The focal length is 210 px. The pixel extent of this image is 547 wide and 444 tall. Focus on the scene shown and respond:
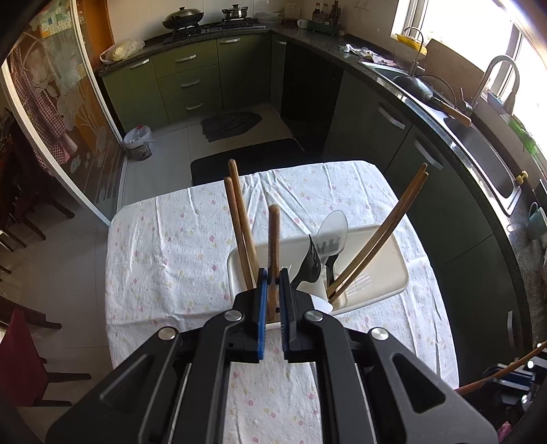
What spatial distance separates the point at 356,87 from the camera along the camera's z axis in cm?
65.2

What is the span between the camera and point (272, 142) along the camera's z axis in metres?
1.480

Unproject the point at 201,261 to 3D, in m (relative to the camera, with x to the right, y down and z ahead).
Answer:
(-0.109, 0.059, 0.311)

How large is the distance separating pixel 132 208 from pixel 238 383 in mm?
365

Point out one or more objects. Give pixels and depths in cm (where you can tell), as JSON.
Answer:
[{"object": "white utensil holder", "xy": [382, 259]}, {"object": "trash bin", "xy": [138, 141], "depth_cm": 125.6}, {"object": "clear spoon", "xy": [333, 232]}, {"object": "sink", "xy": [479, 153]}, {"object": "black chair", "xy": [246, 157], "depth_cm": 139.0}]

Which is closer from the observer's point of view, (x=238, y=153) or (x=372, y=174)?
(x=372, y=174)

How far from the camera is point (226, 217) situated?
0.350 meters

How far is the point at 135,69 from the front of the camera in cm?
92.5

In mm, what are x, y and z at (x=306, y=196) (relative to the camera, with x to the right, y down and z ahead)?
(62, -49, 376)

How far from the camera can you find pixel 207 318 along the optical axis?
0.880ft

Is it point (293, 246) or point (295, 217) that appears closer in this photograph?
point (293, 246)

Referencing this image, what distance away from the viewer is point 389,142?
61.5cm

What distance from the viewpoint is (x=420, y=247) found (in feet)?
1.086

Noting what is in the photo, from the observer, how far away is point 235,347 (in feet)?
0.219

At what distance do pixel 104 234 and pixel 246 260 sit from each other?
1435mm

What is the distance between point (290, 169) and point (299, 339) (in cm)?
37.1

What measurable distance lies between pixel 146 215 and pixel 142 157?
55.15 inches

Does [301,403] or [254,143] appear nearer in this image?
[301,403]
